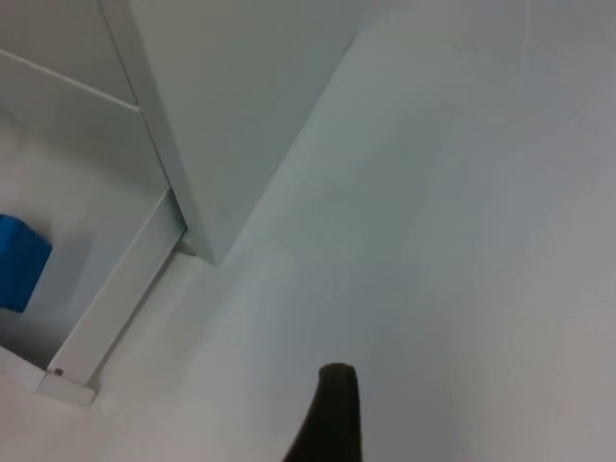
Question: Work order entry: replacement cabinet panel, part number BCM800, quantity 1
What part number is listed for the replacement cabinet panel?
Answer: The part number listed is BCM800.

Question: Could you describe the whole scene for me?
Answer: A plain, pale surface fills most of the view, with a light grey panel standing upright at the upper left. Beside the panel is a pale, shallow tray-like or drawer-like structure with a blue object in it. A dark, rounded shape pokes in from the bottom edge.

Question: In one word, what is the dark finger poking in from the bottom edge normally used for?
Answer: Gripping

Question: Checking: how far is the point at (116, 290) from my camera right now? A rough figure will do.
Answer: around 14 inches

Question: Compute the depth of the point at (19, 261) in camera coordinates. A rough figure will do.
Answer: around 15 inches

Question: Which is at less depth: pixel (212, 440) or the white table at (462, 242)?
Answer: pixel (212, 440)

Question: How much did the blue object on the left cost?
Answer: Can't tell from the photo.

